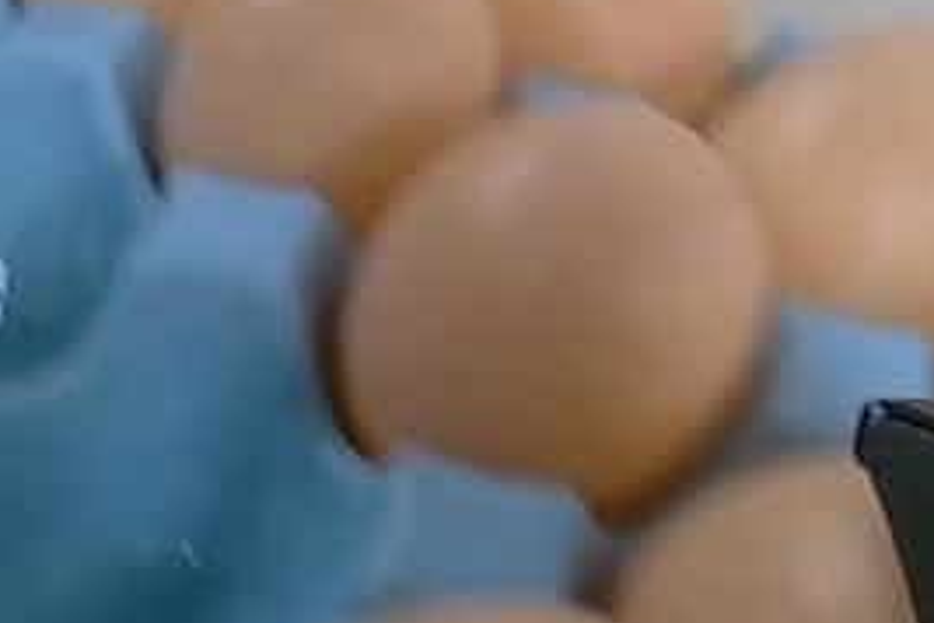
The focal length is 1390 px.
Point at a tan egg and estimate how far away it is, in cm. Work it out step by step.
Pixel: (554, 316)
Opposite edges: (371, 240), (760, 343)
Apparent span = √((760 − 371)² + (343 − 240)²) = 402 px
Physical span ≈ 4.4 cm
Depth = focal length × physical span / apparent span = 1390 × 4.4 / 402 = 15.2 cm
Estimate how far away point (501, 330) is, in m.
0.15
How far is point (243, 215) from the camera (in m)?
0.17
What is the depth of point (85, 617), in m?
0.15
